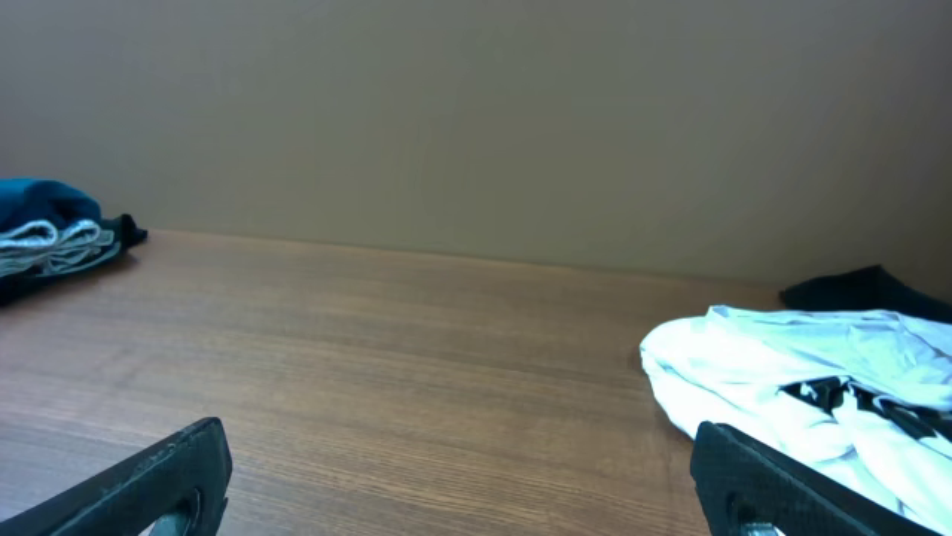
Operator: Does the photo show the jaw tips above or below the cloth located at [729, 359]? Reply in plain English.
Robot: In the photo, the jaw tips are below the cloth located at [729, 359].
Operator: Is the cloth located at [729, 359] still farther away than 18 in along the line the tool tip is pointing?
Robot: no
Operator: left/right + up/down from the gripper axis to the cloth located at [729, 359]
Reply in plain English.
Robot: In the gripper frame, pointing the fingers straight at the cloth located at [729, 359] calls for a shift of 225 mm to the right and 179 mm down.
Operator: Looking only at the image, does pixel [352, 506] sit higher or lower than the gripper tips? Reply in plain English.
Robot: Pixel [352, 506] is lower in the image.
